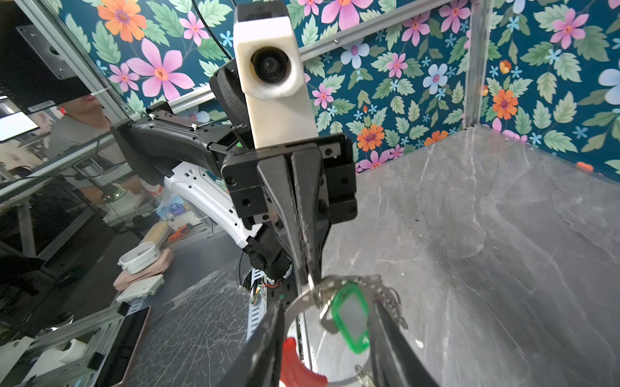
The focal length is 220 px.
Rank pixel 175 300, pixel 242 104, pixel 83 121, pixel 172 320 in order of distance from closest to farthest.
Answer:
pixel 242 104, pixel 172 320, pixel 175 300, pixel 83 121

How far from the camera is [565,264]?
0.38 m

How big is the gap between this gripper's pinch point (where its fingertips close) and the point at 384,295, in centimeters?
3.7

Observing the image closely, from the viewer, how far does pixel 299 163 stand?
0.476 ft

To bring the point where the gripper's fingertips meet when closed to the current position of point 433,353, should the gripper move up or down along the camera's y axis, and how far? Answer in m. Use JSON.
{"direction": "down", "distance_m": 0.201}

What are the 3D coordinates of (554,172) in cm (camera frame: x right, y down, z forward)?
(55.5, -3.1, 52.7)

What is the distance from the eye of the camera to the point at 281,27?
111mm

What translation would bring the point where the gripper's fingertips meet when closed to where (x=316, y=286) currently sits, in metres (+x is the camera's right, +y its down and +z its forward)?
(-0.003, -0.005, 0.011)

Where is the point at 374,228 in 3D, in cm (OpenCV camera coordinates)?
(12.9, 10.3, 56.9)

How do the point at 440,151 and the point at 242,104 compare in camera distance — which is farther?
the point at 440,151

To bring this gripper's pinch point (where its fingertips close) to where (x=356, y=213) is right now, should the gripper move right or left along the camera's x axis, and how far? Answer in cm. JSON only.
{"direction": "right", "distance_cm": 2.8}

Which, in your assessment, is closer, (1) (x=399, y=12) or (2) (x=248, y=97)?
(2) (x=248, y=97)

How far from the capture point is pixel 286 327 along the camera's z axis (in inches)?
4.05

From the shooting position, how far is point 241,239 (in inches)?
17.57

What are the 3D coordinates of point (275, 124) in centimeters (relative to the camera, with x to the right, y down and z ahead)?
(-3.6, -4.3, 16.2)

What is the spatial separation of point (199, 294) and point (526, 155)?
0.95 meters

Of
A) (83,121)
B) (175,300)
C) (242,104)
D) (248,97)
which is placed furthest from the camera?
(83,121)

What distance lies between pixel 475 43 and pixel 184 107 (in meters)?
0.88

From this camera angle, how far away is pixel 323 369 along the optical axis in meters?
0.38

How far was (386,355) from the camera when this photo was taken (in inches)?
2.65

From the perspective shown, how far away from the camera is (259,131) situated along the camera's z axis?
0.533 feet

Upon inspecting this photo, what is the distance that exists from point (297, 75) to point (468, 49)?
0.83m

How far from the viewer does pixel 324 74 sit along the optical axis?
2.125ft

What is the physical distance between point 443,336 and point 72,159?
38.03 inches

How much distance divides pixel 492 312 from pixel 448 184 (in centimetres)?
31.8

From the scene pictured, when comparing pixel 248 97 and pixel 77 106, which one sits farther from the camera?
pixel 77 106

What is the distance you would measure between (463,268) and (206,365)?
0.55 m
